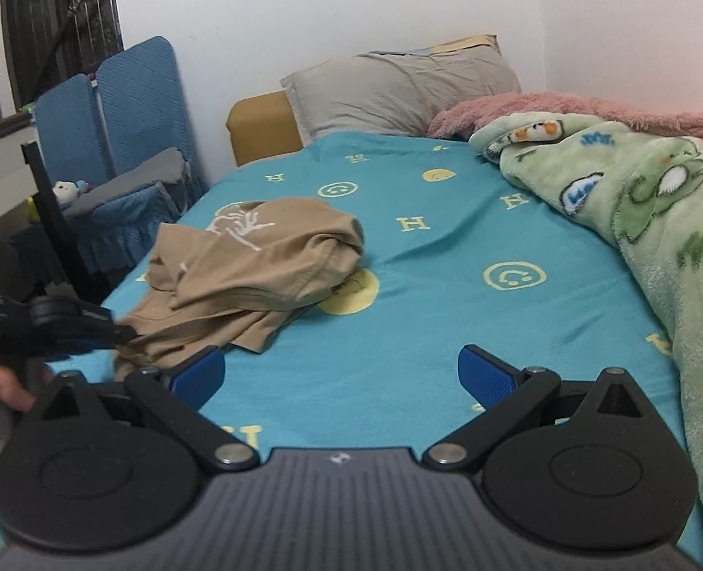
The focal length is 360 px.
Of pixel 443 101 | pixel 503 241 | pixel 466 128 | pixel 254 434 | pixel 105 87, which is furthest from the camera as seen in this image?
pixel 105 87

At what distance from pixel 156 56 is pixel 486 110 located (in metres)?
1.140

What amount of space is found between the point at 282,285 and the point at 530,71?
1.224 m

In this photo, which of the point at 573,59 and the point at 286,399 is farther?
the point at 573,59

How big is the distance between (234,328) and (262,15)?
1135 millimetres

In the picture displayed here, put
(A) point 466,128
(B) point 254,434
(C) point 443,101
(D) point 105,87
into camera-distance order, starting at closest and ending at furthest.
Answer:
(B) point 254,434 < (A) point 466,128 < (C) point 443,101 < (D) point 105,87

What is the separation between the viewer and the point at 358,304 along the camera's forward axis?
1.216 ft

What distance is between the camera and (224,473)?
0.054 metres

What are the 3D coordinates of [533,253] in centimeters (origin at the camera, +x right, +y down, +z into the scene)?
(23.2, -3.8, 42.4)

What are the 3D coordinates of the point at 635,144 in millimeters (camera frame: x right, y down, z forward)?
(428, -200, 392)

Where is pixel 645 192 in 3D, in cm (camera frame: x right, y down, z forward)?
(33.8, -9.8, 30.7)

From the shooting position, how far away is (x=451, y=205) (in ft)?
1.825

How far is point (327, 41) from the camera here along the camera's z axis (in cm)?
100.1

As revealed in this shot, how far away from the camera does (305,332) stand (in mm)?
346

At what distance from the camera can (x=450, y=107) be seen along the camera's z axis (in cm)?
90.1

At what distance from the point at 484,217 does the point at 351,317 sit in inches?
11.48

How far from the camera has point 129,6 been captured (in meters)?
0.884

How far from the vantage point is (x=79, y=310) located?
230 mm

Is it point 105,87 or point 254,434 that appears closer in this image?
point 254,434

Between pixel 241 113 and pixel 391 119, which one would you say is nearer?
pixel 391 119

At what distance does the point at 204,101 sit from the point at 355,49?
0.573 m

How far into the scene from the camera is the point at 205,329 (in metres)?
0.328

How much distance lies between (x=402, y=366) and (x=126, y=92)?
139.4 cm
